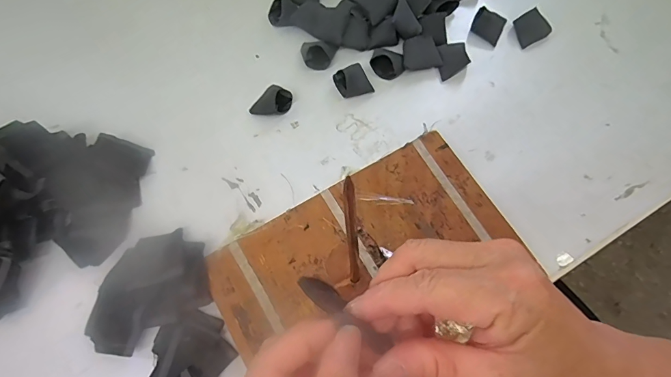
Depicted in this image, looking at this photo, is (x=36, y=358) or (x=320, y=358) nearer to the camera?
(x=320, y=358)

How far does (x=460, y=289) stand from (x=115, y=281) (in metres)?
0.34

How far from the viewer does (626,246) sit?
1.11 meters

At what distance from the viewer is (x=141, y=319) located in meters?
0.36

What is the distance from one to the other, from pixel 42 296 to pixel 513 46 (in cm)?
56.2

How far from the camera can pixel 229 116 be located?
0.44 m

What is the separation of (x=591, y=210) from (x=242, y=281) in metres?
0.35

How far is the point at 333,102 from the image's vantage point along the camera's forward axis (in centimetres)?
44.6

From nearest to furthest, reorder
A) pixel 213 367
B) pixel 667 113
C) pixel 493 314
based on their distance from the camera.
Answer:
pixel 493 314, pixel 213 367, pixel 667 113

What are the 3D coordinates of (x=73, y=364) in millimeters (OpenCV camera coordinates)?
(-234, 157, 355)

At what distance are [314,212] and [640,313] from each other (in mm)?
1106

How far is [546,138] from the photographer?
1.397 ft

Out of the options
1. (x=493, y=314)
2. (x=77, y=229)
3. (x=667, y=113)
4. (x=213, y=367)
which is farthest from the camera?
(x=667, y=113)

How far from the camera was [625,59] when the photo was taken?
18.03 inches

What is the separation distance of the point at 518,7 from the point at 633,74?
0.15 meters

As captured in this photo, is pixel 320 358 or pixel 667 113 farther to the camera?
pixel 667 113

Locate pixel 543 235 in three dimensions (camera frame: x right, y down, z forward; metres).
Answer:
(0.203, 0.046, 0.388)

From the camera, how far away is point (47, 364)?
357 mm

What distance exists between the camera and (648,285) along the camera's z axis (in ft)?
3.50

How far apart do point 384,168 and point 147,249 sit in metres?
0.24

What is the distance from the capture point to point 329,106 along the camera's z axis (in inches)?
17.50

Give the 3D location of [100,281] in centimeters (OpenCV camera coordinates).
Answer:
(-22.4, 8.9, 37.9)

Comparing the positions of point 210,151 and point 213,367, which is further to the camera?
point 210,151
